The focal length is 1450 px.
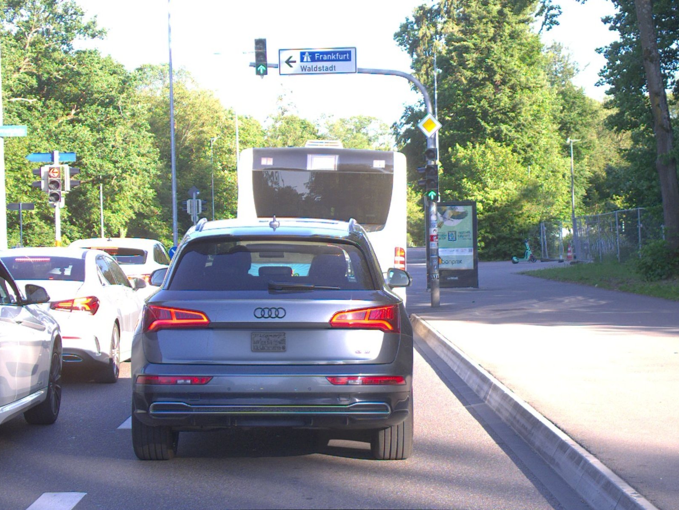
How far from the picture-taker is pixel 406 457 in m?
9.46

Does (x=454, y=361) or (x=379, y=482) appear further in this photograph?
(x=454, y=361)

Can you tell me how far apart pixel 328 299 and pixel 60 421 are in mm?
3692

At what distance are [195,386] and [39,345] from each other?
7.04ft

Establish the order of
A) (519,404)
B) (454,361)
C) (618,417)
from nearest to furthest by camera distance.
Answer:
(618,417), (519,404), (454,361)

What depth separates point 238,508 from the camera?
323 inches

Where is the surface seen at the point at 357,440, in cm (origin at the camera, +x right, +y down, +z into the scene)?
(12, 126, 996)

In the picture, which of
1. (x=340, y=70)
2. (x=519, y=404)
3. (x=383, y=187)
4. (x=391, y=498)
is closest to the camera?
(x=391, y=498)

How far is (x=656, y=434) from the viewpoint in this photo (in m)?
9.85

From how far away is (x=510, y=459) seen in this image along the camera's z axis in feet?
33.1

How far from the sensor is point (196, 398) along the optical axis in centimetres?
879

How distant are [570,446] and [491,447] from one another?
1074mm

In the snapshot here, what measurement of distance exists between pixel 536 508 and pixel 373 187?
13165 mm

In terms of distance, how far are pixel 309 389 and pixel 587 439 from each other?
2091 mm

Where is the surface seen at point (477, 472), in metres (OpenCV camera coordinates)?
(0.90, 1.40, 9.44)

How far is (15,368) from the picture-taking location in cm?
976

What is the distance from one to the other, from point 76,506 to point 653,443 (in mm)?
3743

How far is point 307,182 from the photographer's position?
21054 millimetres

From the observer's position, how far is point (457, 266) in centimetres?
3948

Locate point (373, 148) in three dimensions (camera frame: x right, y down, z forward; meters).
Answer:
(0.49, -1.53, 21.19)

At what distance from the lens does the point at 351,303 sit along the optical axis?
29.4ft

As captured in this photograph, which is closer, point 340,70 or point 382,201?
point 382,201
